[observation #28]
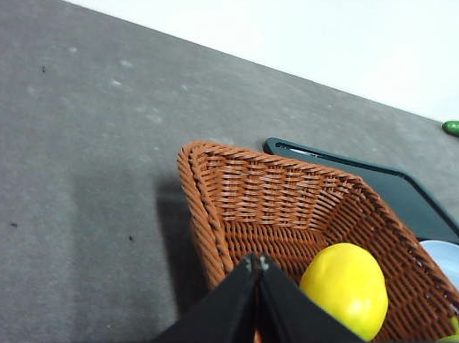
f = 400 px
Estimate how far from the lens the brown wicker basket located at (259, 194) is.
34.6 centimeters
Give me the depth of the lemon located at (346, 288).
23.2 centimeters
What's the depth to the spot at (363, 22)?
83.9 centimeters
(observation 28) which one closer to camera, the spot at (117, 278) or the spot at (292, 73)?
The spot at (117, 278)
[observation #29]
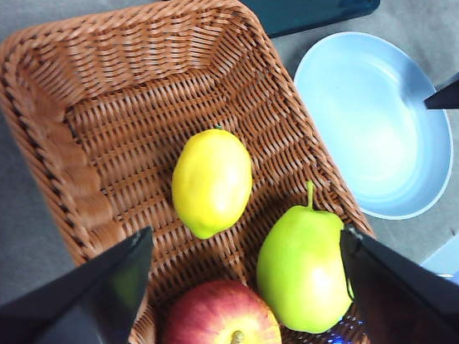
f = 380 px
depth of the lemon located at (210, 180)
25.3 centimeters
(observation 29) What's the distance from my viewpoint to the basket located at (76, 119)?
29.3 centimeters
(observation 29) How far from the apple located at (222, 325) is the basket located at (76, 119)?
18.5 centimeters
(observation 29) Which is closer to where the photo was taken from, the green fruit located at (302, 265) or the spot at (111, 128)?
The green fruit located at (302, 265)
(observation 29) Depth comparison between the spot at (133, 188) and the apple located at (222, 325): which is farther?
The spot at (133, 188)
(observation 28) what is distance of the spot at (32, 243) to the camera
25.9 centimeters
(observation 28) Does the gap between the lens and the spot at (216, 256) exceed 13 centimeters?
Yes
